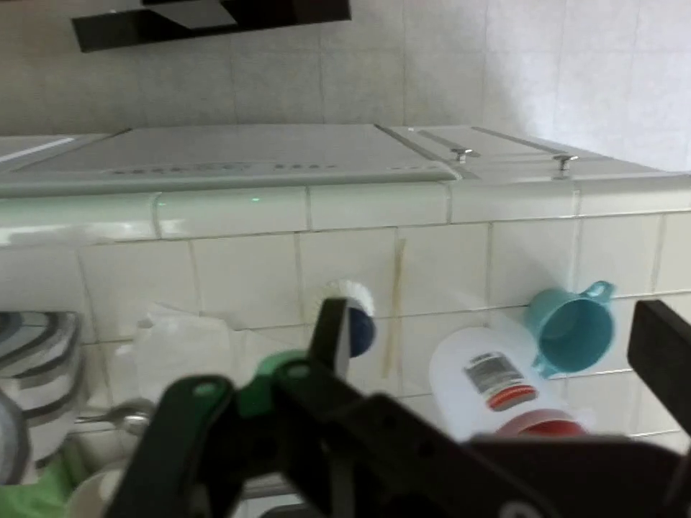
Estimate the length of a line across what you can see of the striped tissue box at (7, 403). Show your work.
Real size ≈ 17.0 cm
Edge pixels: (7, 312), (7, 483)
Size in the image = 483 − 312 = 171 px
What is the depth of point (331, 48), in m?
1.412
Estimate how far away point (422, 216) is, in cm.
59.2
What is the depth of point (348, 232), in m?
0.583
